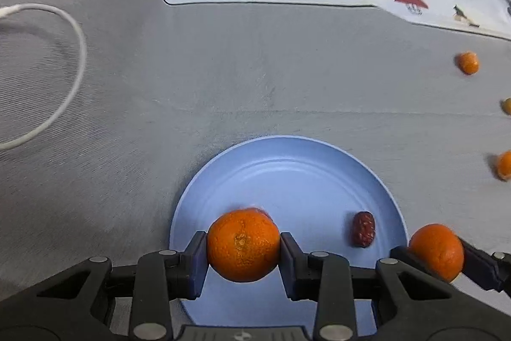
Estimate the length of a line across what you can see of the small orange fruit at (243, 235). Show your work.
Real span ≈ 3.2 cm
Endpoints: (243, 209), (243, 282)
Apparent span = 282 − 209 = 73 px
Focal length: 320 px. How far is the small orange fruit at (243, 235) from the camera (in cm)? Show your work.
Distance = focal length × real span ÷ apparent span = 320 × 3.2 ÷ 73 = 14.0 cm
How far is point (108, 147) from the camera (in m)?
0.228
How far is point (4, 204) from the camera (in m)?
0.133
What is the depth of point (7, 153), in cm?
13.9
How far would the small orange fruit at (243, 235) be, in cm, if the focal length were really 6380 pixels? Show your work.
Distance = focal length × real span ÷ apparent span = 6380 × 3.2 ÷ 73 = 279.7 cm
